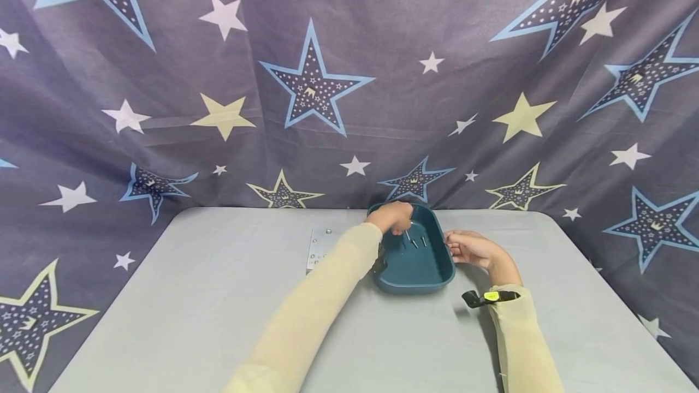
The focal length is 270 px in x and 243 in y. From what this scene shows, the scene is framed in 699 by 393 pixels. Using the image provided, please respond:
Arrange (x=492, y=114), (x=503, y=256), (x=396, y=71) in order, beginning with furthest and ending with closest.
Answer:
(x=492, y=114) → (x=503, y=256) → (x=396, y=71)

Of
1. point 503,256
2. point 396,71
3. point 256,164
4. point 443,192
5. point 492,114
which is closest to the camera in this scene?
point 396,71

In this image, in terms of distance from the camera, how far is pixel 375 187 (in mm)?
648

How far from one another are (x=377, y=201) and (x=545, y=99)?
432 mm

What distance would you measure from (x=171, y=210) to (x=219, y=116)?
325 millimetres

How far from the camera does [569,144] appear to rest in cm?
58.6

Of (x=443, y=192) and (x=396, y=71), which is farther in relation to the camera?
(x=443, y=192)

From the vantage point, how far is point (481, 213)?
0.714 metres

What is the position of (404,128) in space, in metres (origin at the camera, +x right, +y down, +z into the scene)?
(0.086, -0.142, 0.498)

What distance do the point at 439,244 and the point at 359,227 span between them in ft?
0.940

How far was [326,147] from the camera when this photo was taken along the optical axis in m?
0.535

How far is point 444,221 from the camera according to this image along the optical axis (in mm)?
719

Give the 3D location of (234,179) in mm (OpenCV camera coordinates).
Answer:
(-309, -48, 662)

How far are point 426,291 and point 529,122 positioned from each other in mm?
430

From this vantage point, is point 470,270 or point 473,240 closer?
point 473,240

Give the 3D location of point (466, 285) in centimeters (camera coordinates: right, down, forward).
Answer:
(22.8, 20.9, 55.9)

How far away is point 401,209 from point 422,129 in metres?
0.176

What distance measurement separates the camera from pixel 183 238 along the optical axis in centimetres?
62.2

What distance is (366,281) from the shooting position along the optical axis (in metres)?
0.554

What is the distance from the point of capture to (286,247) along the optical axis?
61.4cm

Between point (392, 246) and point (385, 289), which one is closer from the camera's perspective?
point (385, 289)

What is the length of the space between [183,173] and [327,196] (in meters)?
0.322

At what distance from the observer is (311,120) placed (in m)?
0.492
